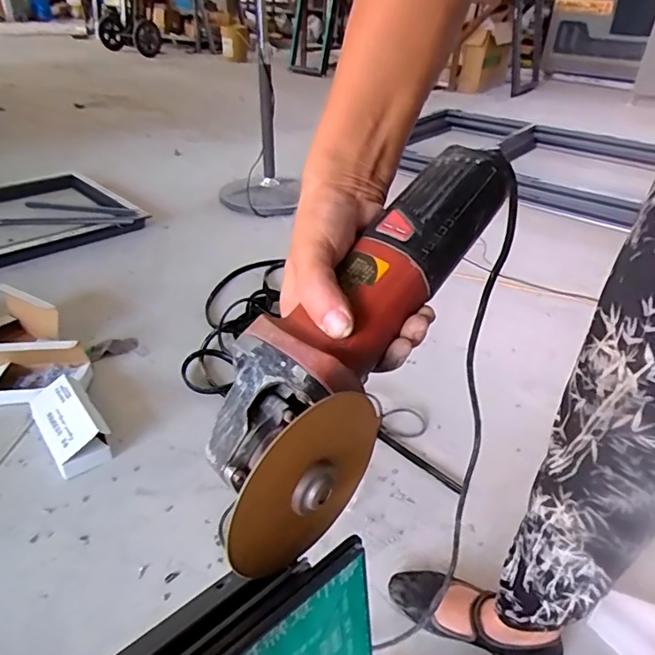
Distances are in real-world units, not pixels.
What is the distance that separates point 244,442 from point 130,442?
37.10 inches

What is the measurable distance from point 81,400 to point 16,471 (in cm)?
18.0

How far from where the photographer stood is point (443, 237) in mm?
311

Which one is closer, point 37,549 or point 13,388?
point 37,549

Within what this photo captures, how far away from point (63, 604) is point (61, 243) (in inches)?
53.53

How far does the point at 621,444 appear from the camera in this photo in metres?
0.503

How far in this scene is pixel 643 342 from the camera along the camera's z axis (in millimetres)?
455

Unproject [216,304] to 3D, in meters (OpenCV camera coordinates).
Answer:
(-0.332, -0.067, 1.546)

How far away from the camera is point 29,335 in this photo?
1.430 m

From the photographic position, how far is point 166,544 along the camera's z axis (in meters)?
0.911

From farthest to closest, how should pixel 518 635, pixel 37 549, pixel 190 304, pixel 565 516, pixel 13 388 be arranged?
1. pixel 190 304
2. pixel 13 388
3. pixel 37 549
4. pixel 518 635
5. pixel 565 516

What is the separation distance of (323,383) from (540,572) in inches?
21.40

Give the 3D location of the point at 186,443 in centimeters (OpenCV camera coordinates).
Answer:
(-30.3, 25.0, 111.1)

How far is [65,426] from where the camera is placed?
1.058m

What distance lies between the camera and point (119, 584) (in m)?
0.852

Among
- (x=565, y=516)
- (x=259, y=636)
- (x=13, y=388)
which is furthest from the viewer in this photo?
(x=13, y=388)

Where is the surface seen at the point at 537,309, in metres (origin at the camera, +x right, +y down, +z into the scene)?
(0.649, -0.056, 1.598)

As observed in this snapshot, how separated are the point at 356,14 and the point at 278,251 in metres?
1.674

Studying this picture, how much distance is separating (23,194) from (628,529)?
8.186 feet

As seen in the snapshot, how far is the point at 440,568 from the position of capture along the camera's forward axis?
35.51 inches

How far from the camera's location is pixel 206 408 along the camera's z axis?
47.11 inches

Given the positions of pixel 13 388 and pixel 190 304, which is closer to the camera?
pixel 13 388

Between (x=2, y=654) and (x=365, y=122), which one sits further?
(x=2, y=654)
